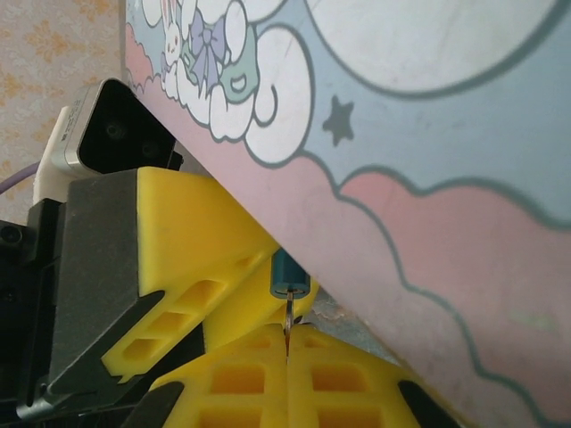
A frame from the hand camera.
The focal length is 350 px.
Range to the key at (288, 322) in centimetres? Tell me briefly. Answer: Somewhere near 9.0 centimeters.
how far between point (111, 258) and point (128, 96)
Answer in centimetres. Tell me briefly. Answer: Best guess: 10.3 centimeters.
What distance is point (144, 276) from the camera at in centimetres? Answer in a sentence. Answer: It's 7.6 centimeters away.
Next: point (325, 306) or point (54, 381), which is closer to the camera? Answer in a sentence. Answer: I'd say point (54, 381).
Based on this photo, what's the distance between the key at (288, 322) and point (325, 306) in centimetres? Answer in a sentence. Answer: That's roughly 7.9 centimeters.
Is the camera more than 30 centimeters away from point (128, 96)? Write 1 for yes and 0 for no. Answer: 0
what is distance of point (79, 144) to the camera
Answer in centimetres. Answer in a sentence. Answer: It's about 14.2 centimeters away.
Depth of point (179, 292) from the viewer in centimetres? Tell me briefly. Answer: Depth: 8.0 centimeters.
